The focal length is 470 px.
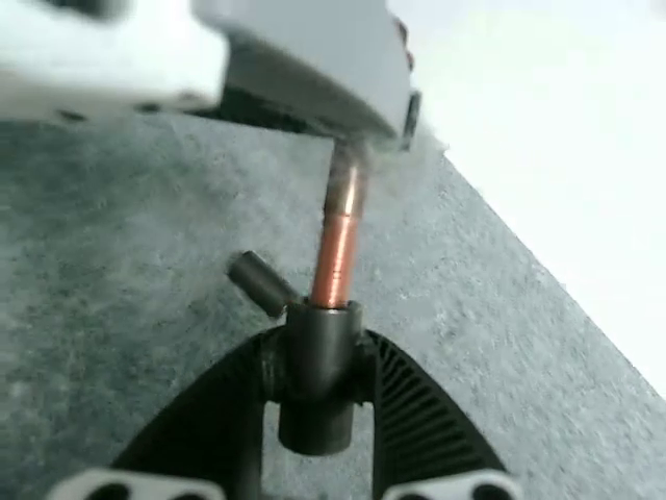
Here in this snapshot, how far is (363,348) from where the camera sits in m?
0.119

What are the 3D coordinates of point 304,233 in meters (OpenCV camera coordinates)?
(-0.025, -0.010, 0.283)

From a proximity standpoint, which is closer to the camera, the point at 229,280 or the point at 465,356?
the point at 229,280

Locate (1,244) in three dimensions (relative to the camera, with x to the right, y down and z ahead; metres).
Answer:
(-0.134, -0.003, 0.183)

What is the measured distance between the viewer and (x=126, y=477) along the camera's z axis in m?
0.071

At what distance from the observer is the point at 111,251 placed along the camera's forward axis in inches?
8.14

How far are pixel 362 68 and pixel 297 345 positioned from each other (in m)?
0.065

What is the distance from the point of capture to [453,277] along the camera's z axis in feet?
1.128

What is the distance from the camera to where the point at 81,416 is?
16.1 centimetres

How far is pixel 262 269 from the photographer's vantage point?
230 millimetres

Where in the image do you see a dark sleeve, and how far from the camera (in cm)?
(312, 354), 11.3 cm

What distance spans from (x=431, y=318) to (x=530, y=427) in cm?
8.6

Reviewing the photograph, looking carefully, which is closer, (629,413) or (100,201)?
(100,201)

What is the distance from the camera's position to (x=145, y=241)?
219 mm

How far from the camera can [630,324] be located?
0.406 metres

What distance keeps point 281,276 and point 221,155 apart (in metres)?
0.091

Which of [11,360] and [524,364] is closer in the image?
[11,360]

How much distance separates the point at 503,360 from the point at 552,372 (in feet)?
0.162
